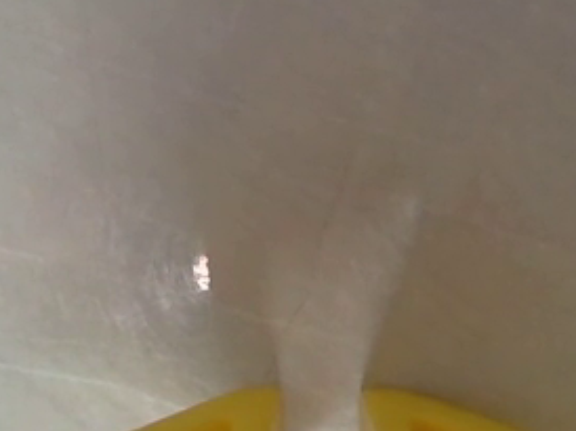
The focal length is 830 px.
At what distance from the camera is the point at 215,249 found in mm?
84

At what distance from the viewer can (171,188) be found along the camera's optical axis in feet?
0.265

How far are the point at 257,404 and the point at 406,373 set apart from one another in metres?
0.016

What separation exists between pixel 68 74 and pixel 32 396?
4.8 centimetres

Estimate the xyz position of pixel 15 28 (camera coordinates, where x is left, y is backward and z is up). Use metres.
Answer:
(0.025, -0.074, 0.017)

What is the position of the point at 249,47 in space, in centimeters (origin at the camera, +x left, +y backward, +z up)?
(0.3, -7.0, 1.4)

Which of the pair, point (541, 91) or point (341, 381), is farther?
point (341, 381)

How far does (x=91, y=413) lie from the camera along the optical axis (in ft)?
0.345

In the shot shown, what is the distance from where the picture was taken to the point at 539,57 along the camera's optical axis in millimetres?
64

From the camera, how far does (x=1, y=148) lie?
0.083 meters

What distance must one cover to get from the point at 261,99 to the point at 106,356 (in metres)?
0.041

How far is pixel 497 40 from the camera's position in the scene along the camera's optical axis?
6.4 cm

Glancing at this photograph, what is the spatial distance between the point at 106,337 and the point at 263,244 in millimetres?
25

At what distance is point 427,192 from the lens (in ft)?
0.243

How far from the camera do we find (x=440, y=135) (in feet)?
0.231

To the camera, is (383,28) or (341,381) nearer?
(383,28)

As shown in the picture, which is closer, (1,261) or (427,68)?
(427,68)

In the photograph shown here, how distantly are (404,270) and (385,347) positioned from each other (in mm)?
11

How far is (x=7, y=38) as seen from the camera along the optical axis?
0.075 m

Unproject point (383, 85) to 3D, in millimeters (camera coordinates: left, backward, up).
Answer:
(-8, -69, 11)
